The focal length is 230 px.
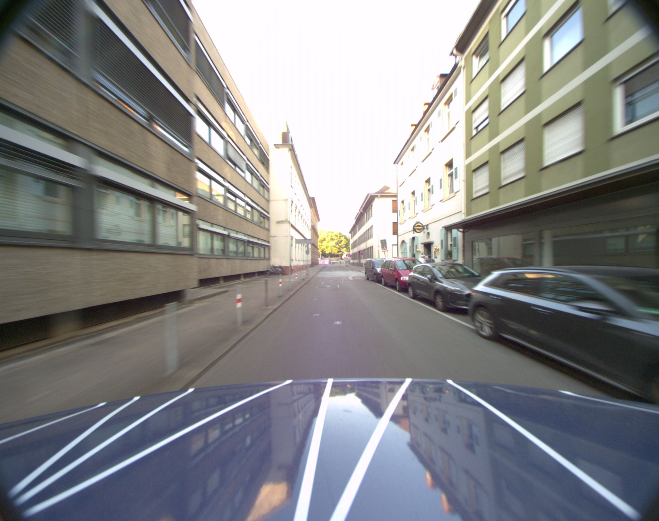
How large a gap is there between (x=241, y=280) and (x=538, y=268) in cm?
1698

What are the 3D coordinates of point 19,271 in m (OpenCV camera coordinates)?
(-4.54, 0.12, 3.38)

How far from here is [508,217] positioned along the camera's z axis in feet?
27.1

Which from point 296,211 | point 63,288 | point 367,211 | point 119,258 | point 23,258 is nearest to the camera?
point 23,258

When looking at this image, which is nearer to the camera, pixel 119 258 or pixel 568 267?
pixel 119 258

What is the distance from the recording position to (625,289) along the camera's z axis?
2.80m

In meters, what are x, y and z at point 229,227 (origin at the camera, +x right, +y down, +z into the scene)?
(-6.55, -2.32, 14.96)

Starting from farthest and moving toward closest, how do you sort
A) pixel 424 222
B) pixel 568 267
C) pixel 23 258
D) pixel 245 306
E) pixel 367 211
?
1. pixel 367 211
2. pixel 424 222
3. pixel 568 267
4. pixel 245 306
5. pixel 23 258

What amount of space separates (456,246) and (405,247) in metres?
9.64

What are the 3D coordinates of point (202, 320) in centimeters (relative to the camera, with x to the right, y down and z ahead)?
(-359, 160, 648)

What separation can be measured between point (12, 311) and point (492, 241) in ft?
50.7

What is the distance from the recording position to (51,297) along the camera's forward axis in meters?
3.78

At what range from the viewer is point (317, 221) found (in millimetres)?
76317

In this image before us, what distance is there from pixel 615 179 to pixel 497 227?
16.8ft

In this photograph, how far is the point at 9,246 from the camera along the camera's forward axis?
10.8ft

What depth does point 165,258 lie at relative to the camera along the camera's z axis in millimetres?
6293

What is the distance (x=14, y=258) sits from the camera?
332 centimetres

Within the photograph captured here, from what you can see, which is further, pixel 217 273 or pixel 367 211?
pixel 367 211

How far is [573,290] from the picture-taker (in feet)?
9.88

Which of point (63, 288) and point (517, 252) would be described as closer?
point (63, 288)

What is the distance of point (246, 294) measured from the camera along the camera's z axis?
11273 millimetres

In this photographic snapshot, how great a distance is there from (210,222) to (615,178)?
48.1 feet

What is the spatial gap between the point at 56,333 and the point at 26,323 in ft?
2.79
